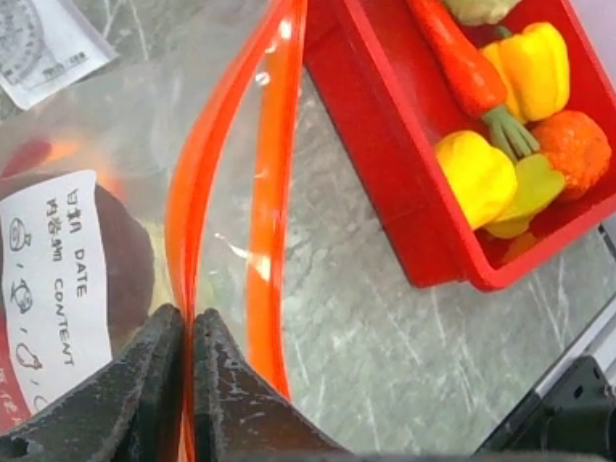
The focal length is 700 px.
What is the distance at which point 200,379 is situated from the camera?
10.1cm

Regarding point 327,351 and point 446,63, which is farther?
point 446,63

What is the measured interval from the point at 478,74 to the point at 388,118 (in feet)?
0.557

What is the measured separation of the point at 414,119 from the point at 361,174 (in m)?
0.076

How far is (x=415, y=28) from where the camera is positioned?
25.43 inches

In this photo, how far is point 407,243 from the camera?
53.9 cm

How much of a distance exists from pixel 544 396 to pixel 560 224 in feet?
0.480

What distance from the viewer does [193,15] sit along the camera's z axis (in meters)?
0.500

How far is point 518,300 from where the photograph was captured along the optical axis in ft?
2.062

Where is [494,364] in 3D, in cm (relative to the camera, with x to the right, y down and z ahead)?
(14.8, 10.8, 58.4)

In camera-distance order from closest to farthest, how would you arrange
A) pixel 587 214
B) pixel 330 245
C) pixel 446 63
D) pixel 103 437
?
1. pixel 103 437
2. pixel 330 245
3. pixel 587 214
4. pixel 446 63

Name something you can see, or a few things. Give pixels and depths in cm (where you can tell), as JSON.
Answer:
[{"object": "yellow pepper", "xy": [536, 65], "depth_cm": 63.6}, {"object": "red tray", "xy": [373, 89], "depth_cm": 49.3}, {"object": "red-orange zipper", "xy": [277, 89]}, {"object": "red chili", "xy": [451, 44], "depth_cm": 62.6}]

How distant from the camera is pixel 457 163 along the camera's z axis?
0.527 metres

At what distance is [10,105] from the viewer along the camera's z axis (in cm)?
39.3

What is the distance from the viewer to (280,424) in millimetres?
84

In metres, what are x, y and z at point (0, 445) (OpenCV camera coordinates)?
(-0.034, 0.024, 0.072)

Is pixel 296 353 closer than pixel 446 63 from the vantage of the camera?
Yes

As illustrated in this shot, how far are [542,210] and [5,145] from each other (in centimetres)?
45.8
